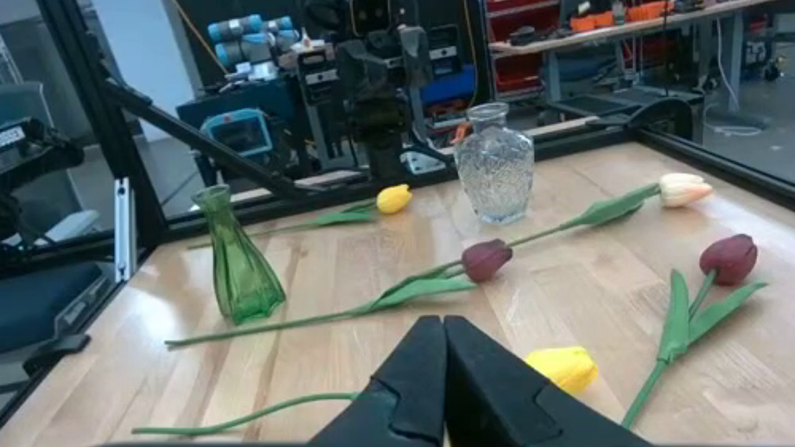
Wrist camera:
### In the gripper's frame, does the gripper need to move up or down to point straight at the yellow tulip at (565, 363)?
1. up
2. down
2.

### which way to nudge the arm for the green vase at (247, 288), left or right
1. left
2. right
1.

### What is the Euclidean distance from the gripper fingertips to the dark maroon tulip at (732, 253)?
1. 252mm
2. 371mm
2.

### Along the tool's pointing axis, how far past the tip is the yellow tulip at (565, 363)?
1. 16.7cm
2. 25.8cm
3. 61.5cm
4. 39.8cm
1.

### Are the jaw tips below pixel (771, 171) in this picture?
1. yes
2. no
1.

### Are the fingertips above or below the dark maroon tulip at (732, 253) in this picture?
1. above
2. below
2.

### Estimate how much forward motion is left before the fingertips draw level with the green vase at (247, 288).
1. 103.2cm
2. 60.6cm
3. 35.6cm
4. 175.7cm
3.

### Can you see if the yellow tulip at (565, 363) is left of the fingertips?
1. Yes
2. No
2.

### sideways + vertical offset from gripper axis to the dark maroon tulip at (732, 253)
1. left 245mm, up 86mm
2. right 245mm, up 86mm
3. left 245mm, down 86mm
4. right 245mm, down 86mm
4.

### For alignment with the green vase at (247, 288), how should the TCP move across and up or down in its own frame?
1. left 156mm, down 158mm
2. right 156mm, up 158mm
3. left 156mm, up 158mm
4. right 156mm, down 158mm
1.

